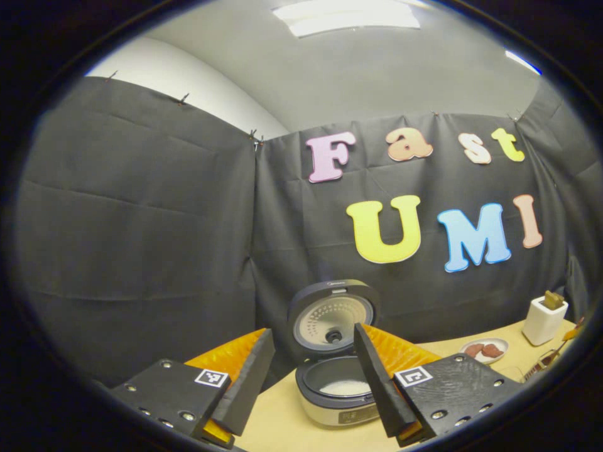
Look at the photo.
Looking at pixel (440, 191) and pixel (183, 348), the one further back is pixel (440, 191).
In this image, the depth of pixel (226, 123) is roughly 114 centimeters.
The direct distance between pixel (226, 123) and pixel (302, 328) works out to 139 centimeters.
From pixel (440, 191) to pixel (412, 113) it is 66 centimeters.
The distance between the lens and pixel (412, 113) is 93 centimeters.
